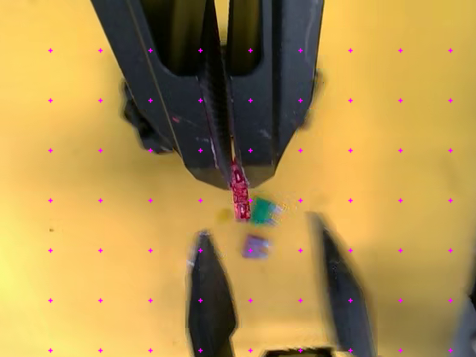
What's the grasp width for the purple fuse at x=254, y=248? approx. 2 centimetres
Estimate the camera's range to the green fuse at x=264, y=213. approx. 23 centimetres
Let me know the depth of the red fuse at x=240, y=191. approx. 9 centimetres
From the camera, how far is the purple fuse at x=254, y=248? approx. 24 centimetres
